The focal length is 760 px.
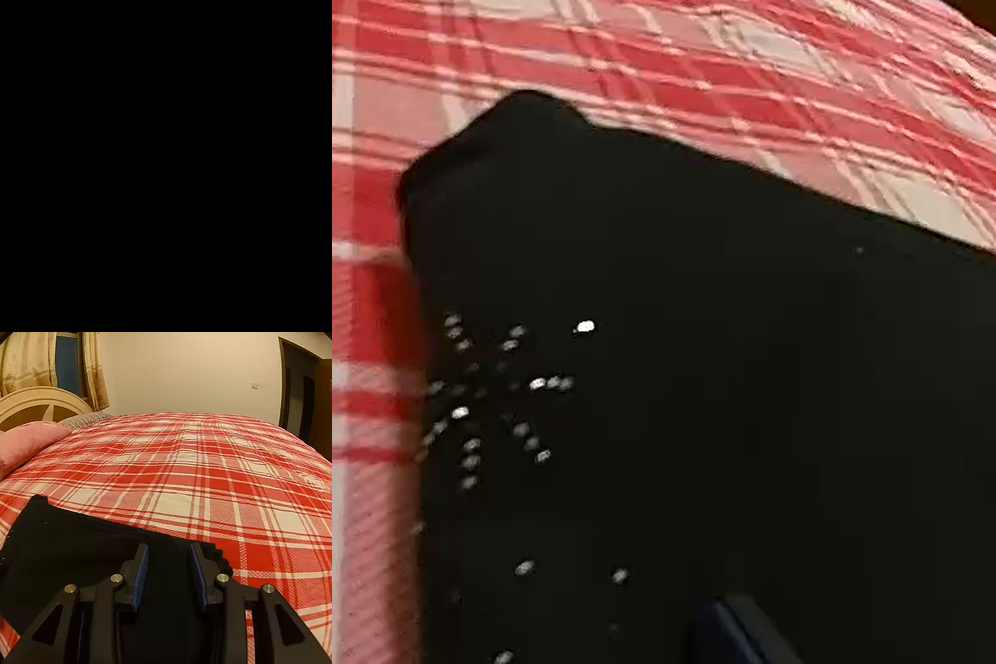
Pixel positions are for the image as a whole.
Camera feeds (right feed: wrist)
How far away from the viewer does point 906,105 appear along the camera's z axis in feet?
1.494

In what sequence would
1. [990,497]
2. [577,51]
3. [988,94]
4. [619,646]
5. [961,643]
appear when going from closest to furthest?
[619,646]
[961,643]
[990,497]
[577,51]
[988,94]

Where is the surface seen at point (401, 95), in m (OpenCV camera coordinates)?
(-0.087, -0.085, 0.245)

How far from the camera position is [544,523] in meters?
0.117

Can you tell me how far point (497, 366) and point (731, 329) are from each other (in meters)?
0.048

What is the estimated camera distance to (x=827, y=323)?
0.162 metres

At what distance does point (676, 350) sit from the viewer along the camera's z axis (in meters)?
0.143

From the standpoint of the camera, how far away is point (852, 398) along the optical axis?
152 mm

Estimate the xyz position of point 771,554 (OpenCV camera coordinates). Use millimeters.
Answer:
(20, 37, 128)

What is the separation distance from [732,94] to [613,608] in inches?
11.48

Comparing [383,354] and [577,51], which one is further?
[577,51]

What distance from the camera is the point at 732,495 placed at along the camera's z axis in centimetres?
13.2

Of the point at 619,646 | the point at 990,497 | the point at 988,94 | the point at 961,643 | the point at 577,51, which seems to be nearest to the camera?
the point at 619,646

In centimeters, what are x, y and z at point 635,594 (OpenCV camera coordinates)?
(-0.3, 4.1, 11.5)

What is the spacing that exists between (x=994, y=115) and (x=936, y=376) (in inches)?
19.60

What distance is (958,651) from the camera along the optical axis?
0.128 meters

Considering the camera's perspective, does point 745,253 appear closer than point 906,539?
No

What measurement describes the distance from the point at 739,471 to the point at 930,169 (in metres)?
0.287

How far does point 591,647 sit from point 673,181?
0.106 metres

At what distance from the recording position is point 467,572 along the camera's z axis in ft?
0.352

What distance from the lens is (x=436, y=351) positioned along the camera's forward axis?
13.5 centimetres

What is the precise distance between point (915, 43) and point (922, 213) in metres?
0.414

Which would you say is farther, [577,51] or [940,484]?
[577,51]
